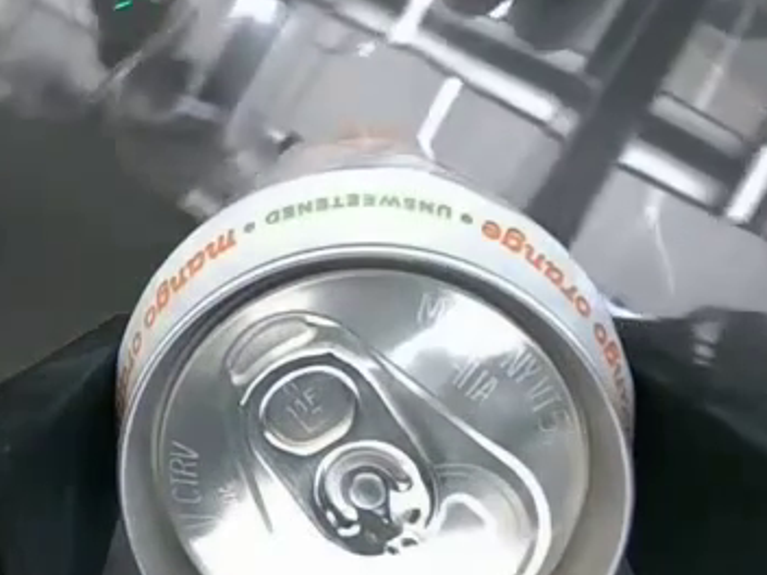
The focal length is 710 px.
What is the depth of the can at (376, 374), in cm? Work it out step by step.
Physical span ≈ 6.3 cm
Edge pixels: (118, 376), (628, 373)
Span in pixels = √((628 − 118)² + (376 − 373)²) = 510 px
Distance from the camera = focal length × physical span ÷ span in pixels = 710 × 6.3 ÷ 510 = 8.8 cm
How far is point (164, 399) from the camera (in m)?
0.086
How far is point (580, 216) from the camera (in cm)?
34.8
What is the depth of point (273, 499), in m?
0.087
